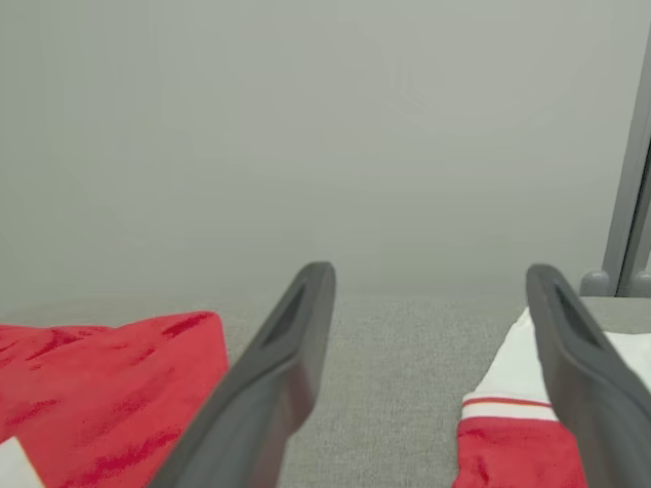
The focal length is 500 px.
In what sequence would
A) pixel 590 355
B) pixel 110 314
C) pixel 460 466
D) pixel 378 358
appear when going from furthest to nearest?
pixel 110 314 → pixel 378 358 → pixel 460 466 → pixel 590 355

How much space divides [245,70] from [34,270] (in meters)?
0.440

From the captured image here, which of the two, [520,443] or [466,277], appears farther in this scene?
[466,277]

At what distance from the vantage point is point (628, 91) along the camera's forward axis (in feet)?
1.765

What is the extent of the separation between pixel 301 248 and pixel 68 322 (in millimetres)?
335

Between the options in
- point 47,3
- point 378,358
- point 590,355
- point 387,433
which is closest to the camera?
point 590,355

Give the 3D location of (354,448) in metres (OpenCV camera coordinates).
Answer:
(0.015, 0.107, 0.263)

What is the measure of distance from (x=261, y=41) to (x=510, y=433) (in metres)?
0.519

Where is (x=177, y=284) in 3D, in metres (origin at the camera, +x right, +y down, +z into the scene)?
(-0.203, 0.059, 0.782)

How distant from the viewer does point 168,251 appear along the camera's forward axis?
761 mm

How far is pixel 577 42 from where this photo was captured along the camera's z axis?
0.530m

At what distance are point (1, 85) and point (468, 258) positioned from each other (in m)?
0.619

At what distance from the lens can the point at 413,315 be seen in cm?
38.1

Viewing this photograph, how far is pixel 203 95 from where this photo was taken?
2.139 ft

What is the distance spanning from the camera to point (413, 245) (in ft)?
2.237

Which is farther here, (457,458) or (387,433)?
(387,433)

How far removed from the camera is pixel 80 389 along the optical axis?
0.944 ft

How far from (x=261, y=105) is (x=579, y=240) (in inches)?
17.61

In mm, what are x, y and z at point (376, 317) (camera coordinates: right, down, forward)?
(39, 56, 383)

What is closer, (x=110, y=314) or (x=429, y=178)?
(x=110, y=314)

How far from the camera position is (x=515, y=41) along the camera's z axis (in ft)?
1.790

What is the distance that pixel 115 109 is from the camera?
68.3 cm

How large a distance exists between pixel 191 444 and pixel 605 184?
2.128ft
